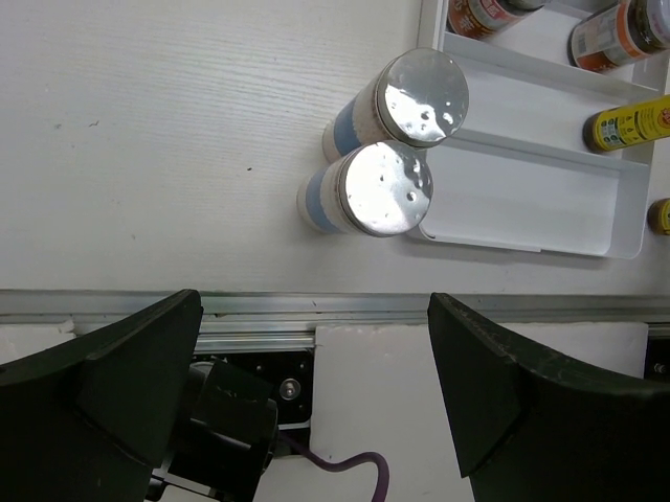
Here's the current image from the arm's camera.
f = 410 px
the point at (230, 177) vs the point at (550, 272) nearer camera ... the point at (230, 177)
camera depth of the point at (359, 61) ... 0.387 metres
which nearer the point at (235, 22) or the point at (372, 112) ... the point at (372, 112)
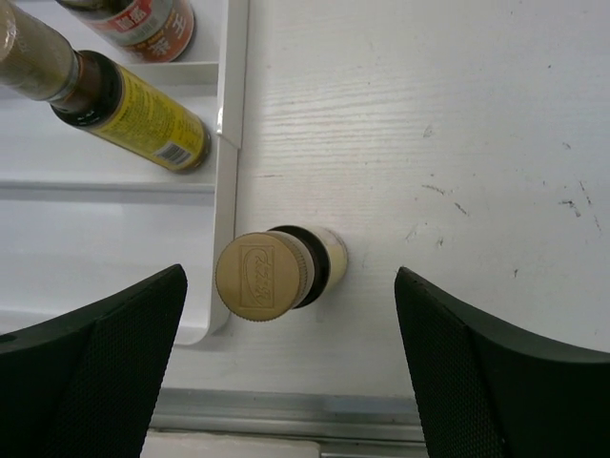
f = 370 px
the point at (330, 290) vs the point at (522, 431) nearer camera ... the point at (522, 431)
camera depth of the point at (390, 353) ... 0.254 metres
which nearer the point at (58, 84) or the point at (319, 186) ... the point at (58, 84)
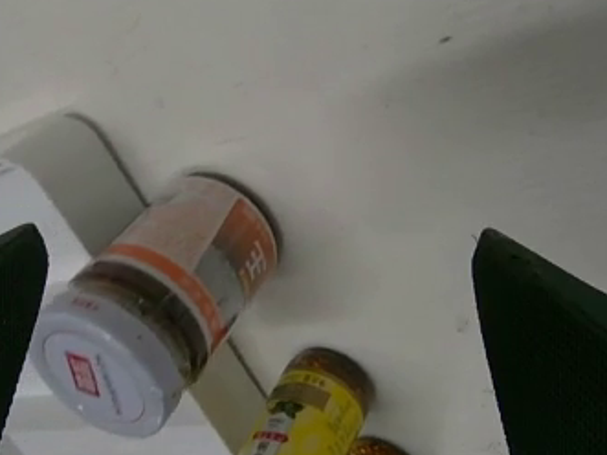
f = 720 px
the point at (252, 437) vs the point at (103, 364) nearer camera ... the point at (103, 364)
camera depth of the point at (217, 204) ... 0.297 metres
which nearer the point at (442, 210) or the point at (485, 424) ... the point at (442, 210)
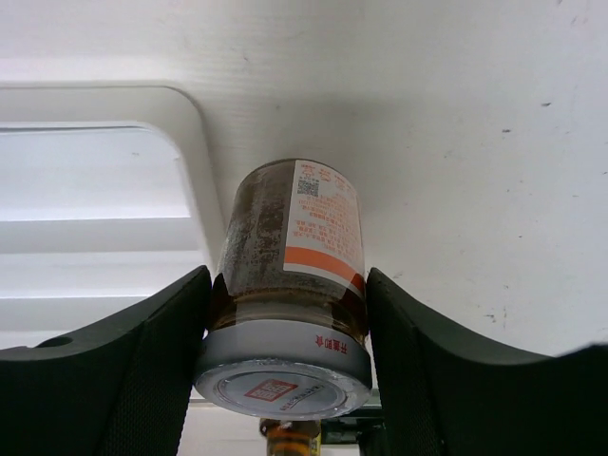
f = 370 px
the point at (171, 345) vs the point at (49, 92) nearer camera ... the point at (171, 345)
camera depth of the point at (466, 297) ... 0.300 metres
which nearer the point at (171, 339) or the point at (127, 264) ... the point at (171, 339)
